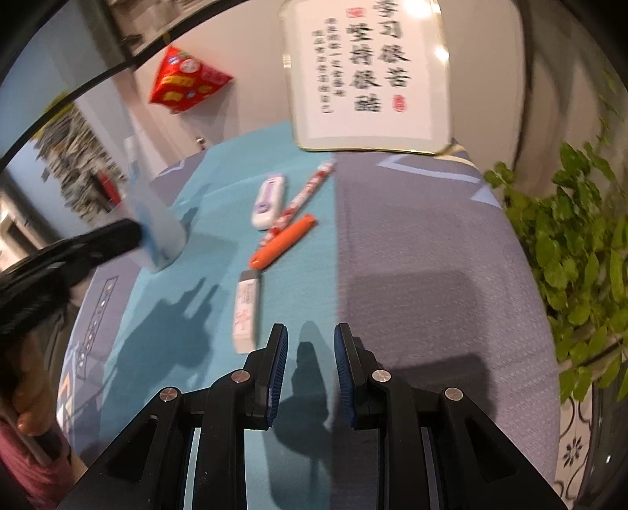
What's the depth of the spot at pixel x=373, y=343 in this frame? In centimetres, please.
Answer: About 13.9 cm.
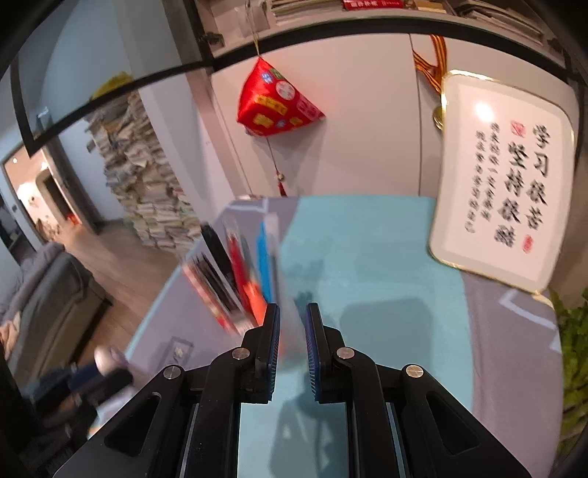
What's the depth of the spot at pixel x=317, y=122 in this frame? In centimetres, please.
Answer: About 49.2 cm.
